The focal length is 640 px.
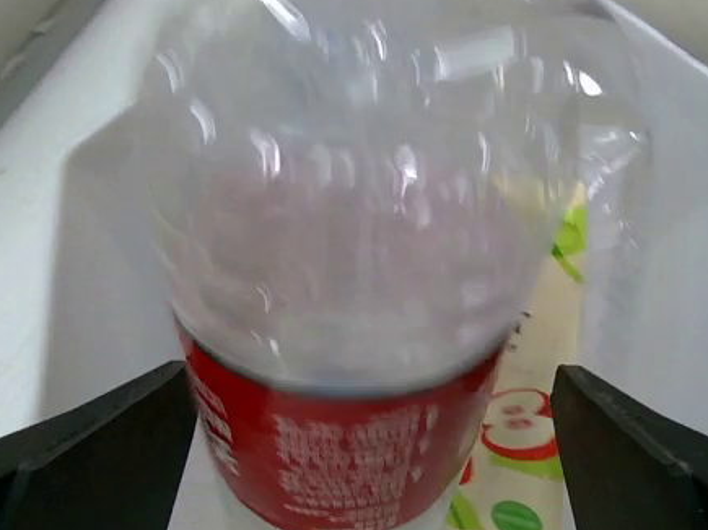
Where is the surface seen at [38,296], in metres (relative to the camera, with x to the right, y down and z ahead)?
(-0.217, 0.022, 0.451)

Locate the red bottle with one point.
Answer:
[326,464]

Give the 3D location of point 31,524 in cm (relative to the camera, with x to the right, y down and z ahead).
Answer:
(-4.3, 3.5, 8.6)

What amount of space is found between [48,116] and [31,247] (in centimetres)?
11.2

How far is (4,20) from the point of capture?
0.516 metres

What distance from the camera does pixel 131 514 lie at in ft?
0.380

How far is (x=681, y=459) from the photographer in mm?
83

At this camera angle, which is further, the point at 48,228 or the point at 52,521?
the point at 48,228

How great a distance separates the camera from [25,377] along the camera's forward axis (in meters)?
0.428

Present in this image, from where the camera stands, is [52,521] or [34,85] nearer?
[52,521]

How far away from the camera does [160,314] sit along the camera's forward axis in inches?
17.69

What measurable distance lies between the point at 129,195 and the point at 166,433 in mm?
383

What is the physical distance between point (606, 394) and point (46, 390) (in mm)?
401

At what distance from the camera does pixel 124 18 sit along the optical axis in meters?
0.551

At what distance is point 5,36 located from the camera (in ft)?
1.716

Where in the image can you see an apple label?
[513, 464]

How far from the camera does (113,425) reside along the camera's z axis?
109 mm

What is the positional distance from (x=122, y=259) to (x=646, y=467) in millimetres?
430

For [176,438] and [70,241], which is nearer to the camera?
[176,438]
